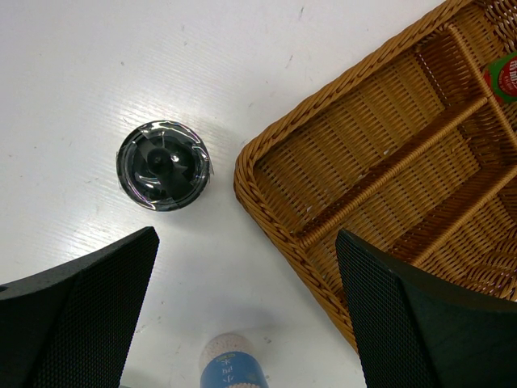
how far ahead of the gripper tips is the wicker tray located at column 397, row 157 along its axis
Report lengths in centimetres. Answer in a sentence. Counting only the direction the gripper points, the wicker tray located at column 397, row 157 is ahead of the jaw tips by 15.3 centimetres.
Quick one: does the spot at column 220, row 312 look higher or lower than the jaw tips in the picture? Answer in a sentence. In the picture, the spot at column 220, row 312 appears lower than the jaw tips.
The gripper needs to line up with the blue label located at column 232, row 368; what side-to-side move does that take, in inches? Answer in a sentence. Measured sideways from the fingers, the position of the blue label located at column 232, row 368 is 0.6 inches left.
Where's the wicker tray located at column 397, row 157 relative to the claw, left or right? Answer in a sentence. In the photo, the wicker tray located at column 397, row 157 is found to the right of the gripper.
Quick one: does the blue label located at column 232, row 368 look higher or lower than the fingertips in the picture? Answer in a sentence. In the picture, the blue label located at column 232, row 368 appears lower than the fingertips.
